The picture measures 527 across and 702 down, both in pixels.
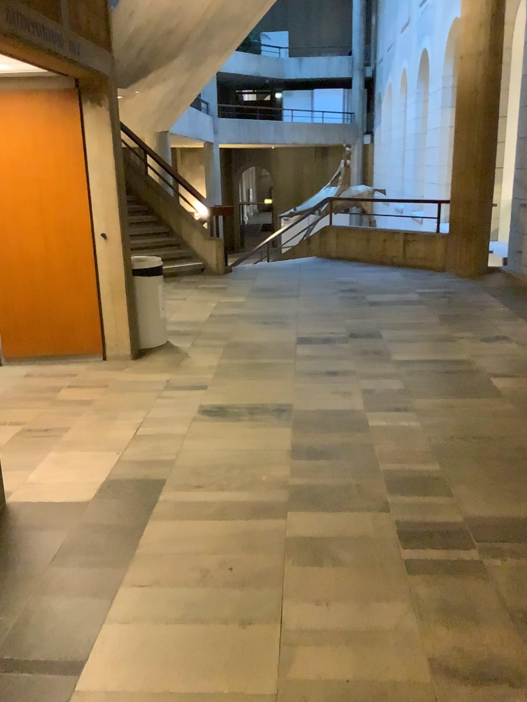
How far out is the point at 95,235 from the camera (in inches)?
194

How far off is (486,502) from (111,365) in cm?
302

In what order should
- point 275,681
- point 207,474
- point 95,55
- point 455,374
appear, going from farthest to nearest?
1. point 455,374
2. point 95,55
3. point 207,474
4. point 275,681

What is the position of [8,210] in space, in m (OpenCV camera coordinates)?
(-1.88, -1.04, 4.88)

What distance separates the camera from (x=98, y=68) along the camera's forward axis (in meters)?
4.22

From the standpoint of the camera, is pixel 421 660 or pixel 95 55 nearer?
pixel 421 660

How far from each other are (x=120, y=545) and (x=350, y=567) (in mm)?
921

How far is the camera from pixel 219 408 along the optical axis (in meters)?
4.10

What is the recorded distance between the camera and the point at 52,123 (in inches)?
187

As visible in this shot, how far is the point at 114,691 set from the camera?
76.5 inches

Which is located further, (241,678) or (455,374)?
(455,374)

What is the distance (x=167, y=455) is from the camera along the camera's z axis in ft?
11.5

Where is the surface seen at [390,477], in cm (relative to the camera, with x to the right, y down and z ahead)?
(61, 61, 318)

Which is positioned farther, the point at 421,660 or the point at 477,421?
the point at 477,421

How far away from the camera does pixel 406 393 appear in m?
4.29

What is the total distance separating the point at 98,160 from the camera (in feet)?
15.9

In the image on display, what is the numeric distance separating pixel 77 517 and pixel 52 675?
0.93 m

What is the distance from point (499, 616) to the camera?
2182 mm

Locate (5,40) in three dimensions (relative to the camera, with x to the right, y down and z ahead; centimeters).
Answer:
(-131, -159, 336)

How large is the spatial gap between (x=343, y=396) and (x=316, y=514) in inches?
58.5

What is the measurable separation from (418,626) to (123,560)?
3.70 ft

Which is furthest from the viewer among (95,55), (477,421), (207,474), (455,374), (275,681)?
(455,374)

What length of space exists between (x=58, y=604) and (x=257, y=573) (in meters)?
0.71
